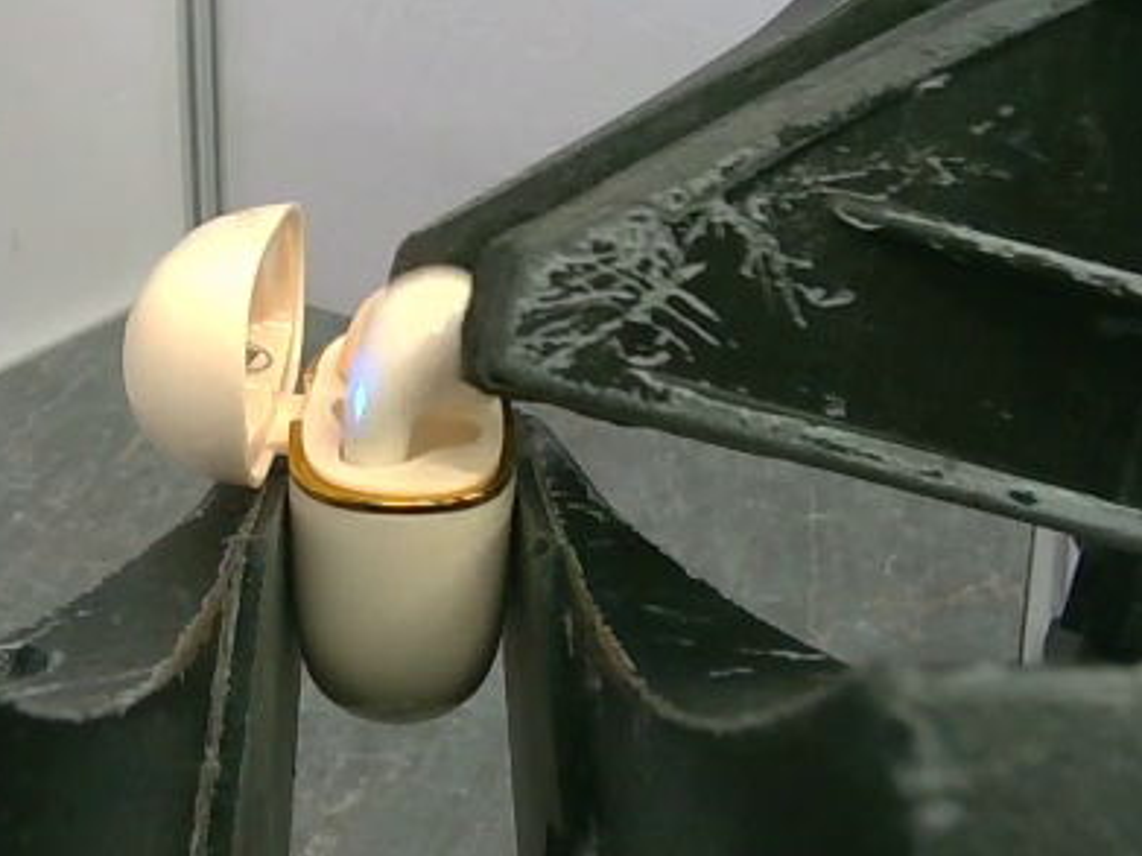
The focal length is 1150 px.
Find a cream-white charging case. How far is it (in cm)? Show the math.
Position in the image: (395, 544)
Edge pixels: (195, 232), (490, 661)
Apparent span = sqrt((490 - 195)^2 + (661 - 232)^2) = 521 px
True span: about 5.1 cm
Depth = focal length * true span / apparent span = 1150 * 5.1 / 521 = 11.3 cm
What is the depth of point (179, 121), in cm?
104.2
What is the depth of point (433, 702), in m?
0.111
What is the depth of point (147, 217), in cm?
103.1
